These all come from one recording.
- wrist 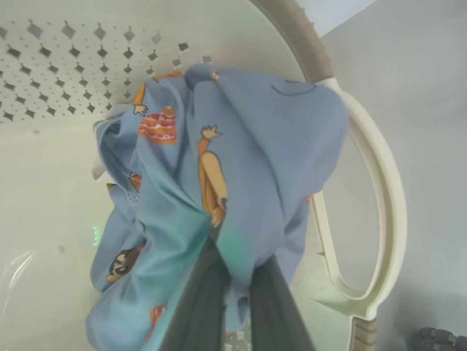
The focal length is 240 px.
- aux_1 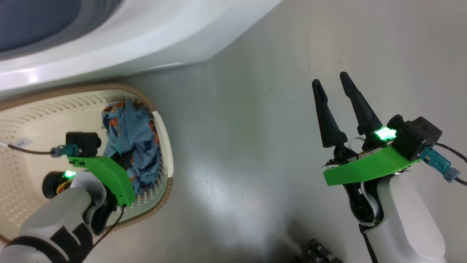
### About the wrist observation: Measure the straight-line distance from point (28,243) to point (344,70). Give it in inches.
16 inches

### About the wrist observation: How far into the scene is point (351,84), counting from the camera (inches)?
14 inches

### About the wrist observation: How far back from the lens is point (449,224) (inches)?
16 inches

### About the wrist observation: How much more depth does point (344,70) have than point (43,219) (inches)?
6 inches

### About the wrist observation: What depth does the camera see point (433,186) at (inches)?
17 inches

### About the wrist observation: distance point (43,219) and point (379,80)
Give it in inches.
18 inches

